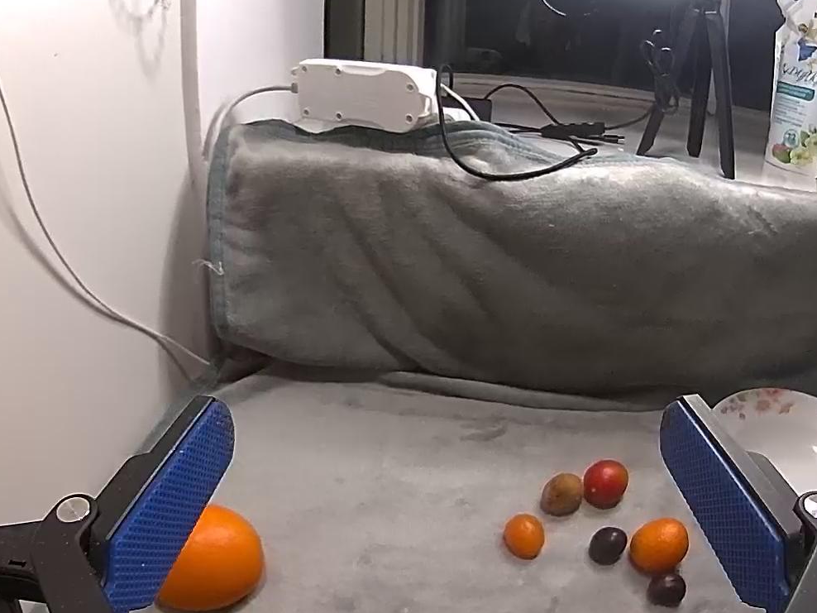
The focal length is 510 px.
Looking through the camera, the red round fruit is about 309 mm away.
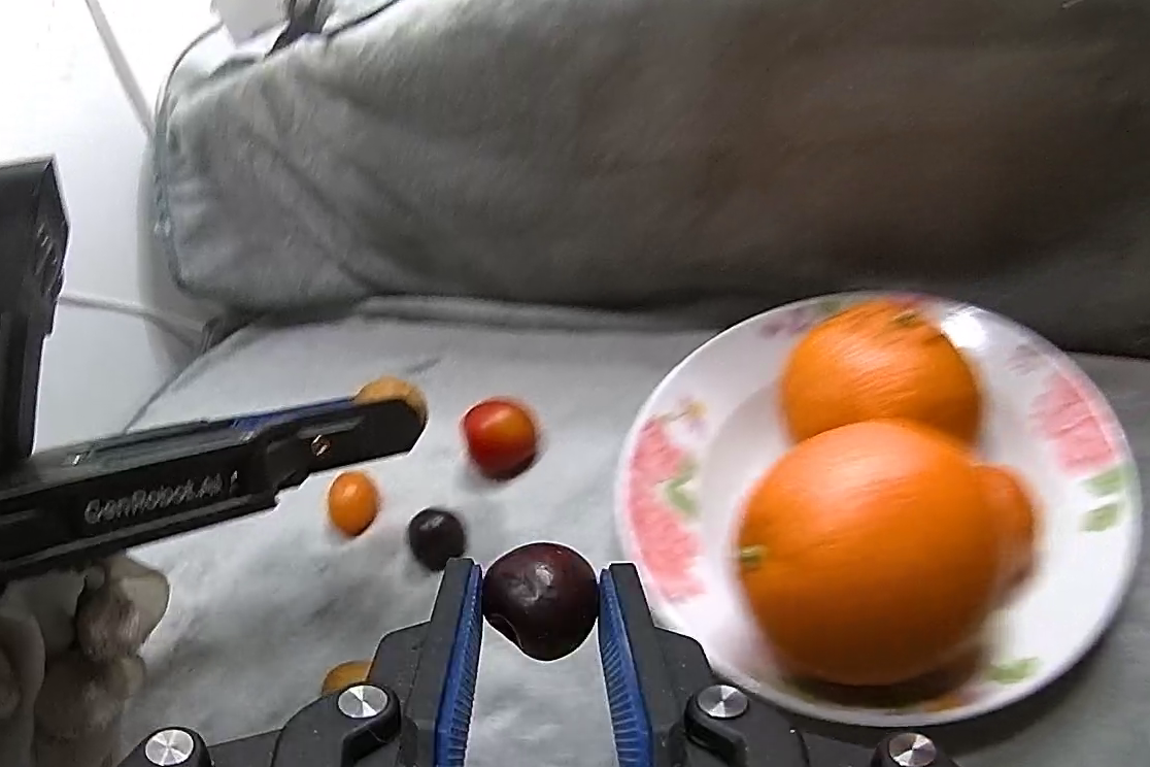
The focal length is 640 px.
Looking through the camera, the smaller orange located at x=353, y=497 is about 272 mm away.
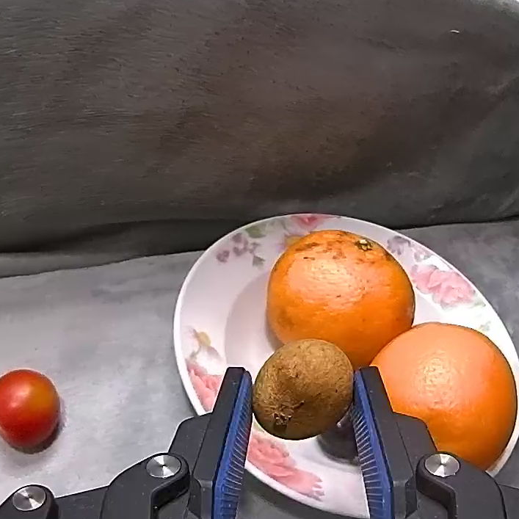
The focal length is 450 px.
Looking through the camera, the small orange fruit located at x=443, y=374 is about 144 mm away.
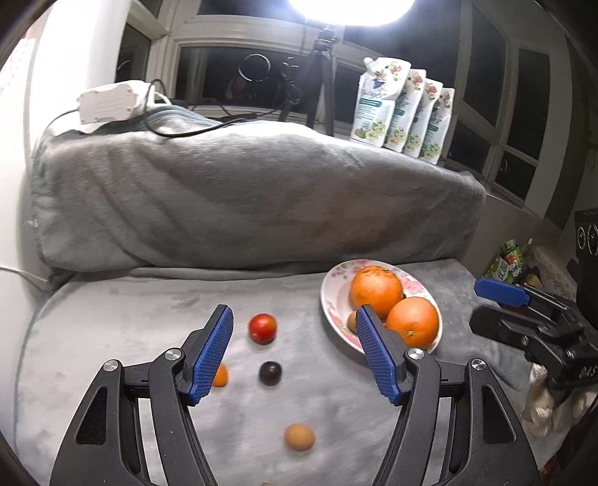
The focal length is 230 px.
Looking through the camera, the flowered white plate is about 287 mm away.
